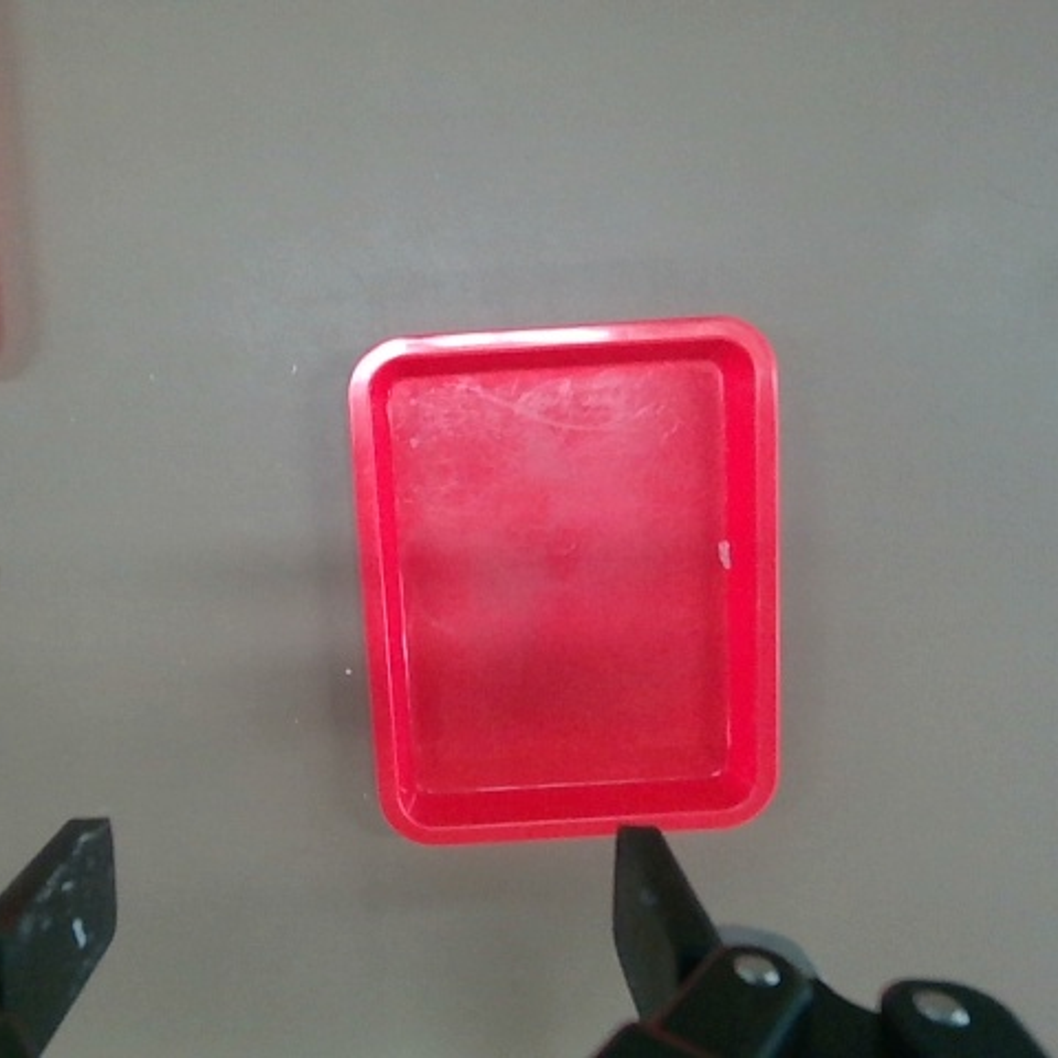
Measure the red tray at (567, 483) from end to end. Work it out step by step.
True size ≈ 32.8 cm
Opposite edges: (558, 330), (593, 834)
Size in the image = √((593 - 558)² + (834 - 330)²) = 505 px
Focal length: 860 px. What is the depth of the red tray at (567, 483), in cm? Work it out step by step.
Distance = focal length × true size / size in the image = 860 × 32.8 / 505 = 55.9 cm
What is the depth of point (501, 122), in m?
0.529
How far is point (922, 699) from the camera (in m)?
0.580
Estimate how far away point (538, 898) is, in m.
0.604
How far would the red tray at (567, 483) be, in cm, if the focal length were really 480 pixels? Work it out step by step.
Distance = focal length × true size / size in the image = 480 × 32.8 / 505 = 31.2 cm
